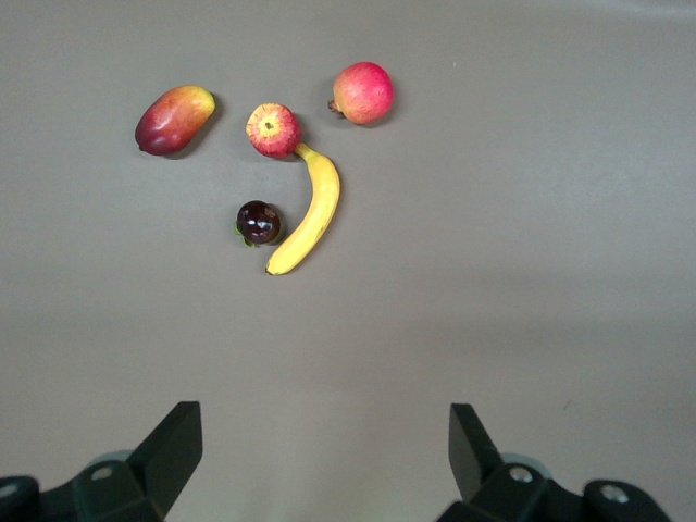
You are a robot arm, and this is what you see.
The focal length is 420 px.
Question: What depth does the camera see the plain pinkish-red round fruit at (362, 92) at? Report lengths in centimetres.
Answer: 53.0 centimetres.

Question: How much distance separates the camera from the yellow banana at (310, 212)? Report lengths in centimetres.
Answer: 58.2 centimetres.

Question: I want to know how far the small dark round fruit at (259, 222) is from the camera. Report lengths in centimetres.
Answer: 57.3 centimetres.

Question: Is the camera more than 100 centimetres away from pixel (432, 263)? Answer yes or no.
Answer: No.

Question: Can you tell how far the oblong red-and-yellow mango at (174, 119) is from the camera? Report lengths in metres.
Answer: 0.560 metres.

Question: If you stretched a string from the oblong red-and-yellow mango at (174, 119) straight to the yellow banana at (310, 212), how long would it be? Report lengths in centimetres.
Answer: 21.9 centimetres.

